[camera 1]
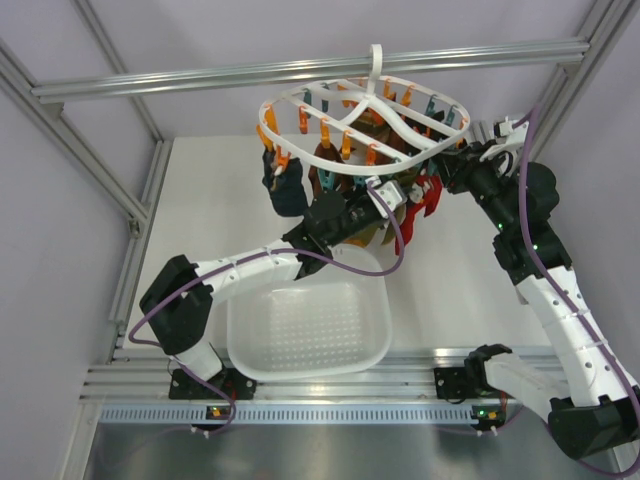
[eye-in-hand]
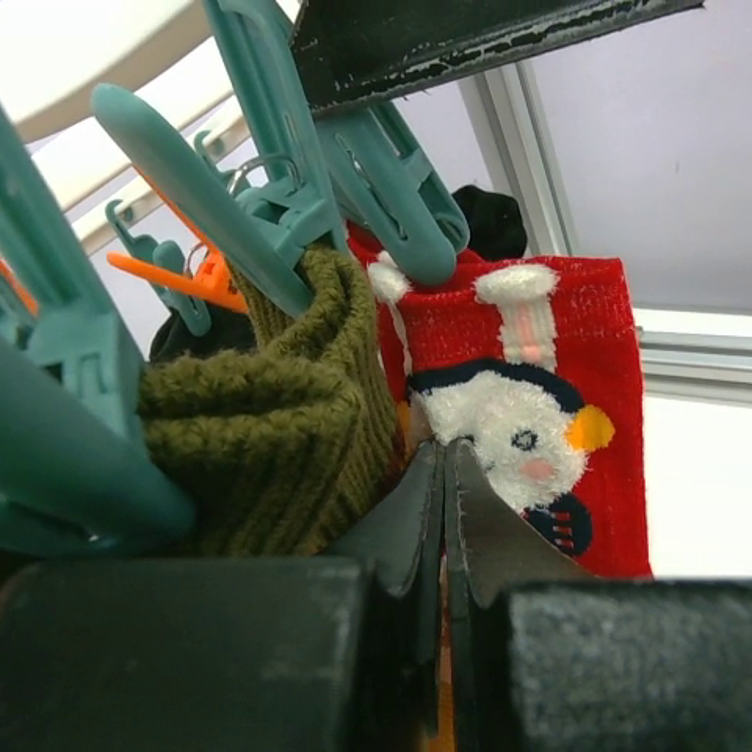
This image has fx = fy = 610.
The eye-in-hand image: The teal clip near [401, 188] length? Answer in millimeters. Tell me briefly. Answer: A ruler laid along the teal clip near [401, 188] would read about 41mm.
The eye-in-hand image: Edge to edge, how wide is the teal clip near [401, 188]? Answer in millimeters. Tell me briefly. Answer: In reality, the teal clip near [401, 188] is 23mm wide.
